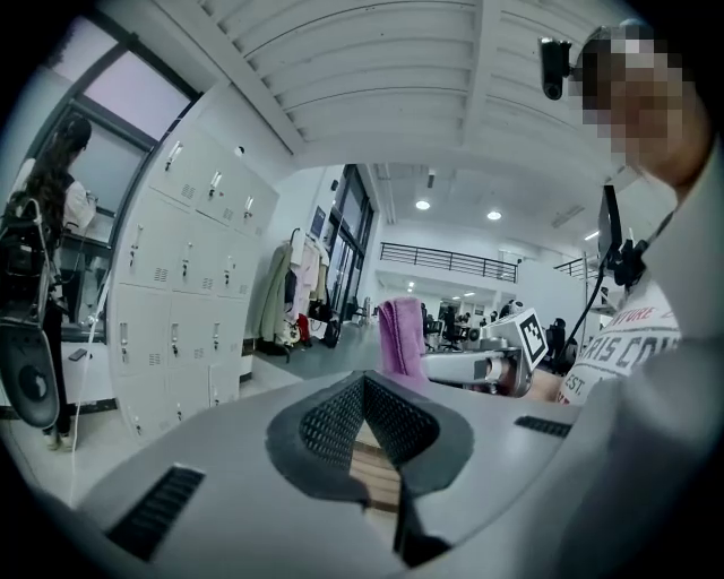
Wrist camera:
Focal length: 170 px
From where this photo was taken, how far away is the cloth at pixel (401, 337)? Measure in meters. Format: JSON
Answer: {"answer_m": 0.16}
In three-dimensional space, how far apart are the cloth at pixel (401, 337) and pixel (270, 377)? Measure in meters. Format: JSON
Answer: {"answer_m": 1.96}
What's the range from the camera to pixel (325, 154)? Measure in meters. Format: JSON
Answer: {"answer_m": 1.73}
Check the photo: how much farther is pixel (522, 282) than pixel (263, 173)? Measure in meters. Format: JSON
Answer: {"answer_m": 3.63}
pixel (494, 235) further from lens than pixel (404, 132)
Format: JSON
Answer: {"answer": true}
How far is pixel (270, 377) from where the picture was taken? Measure in meters. Format: JSON
Answer: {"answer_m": 1.57}
How far away does pixel (310, 275) sit from the point where this was shot? Measure in meters. Format: JSON
Answer: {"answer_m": 2.07}
I'd like to know the distance between pixel (522, 282) and pixel (325, 154). Measure in meters. Format: JSON
Answer: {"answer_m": 7.50}
